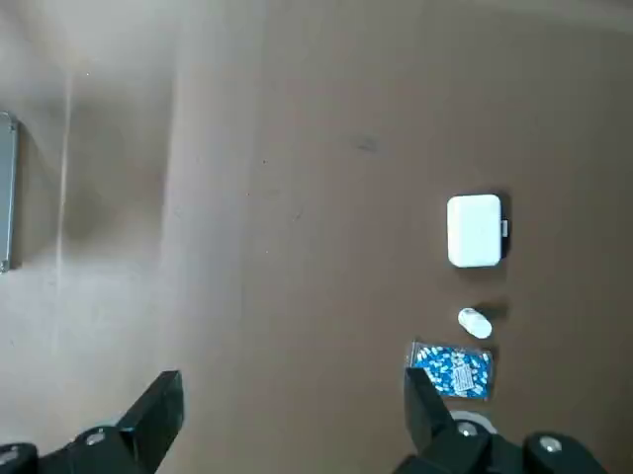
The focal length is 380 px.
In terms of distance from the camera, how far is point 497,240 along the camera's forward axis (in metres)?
0.575

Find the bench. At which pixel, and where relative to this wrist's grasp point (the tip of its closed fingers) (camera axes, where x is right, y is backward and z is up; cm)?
(298, 297), offset (-2.3, -46.4, -4.1)

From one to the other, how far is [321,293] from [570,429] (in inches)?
19.01

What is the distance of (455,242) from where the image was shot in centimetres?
58.6

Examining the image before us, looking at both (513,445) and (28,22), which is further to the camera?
(28,22)

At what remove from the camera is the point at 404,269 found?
0.614 m

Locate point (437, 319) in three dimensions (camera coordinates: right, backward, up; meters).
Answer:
(0.195, -0.623, -0.132)

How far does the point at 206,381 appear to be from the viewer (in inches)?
24.99

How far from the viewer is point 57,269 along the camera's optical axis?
2.014ft

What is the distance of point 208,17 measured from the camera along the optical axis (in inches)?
22.51

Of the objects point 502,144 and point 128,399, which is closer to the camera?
point 502,144

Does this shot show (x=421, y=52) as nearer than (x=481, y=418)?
Yes

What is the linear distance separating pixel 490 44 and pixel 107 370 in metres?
0.803

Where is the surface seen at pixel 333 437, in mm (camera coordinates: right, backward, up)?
(27, -646, -339)

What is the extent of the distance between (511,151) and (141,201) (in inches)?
23.06

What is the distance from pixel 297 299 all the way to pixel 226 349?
0.474ft

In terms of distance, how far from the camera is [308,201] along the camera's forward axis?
60.2cm

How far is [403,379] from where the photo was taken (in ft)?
2.083
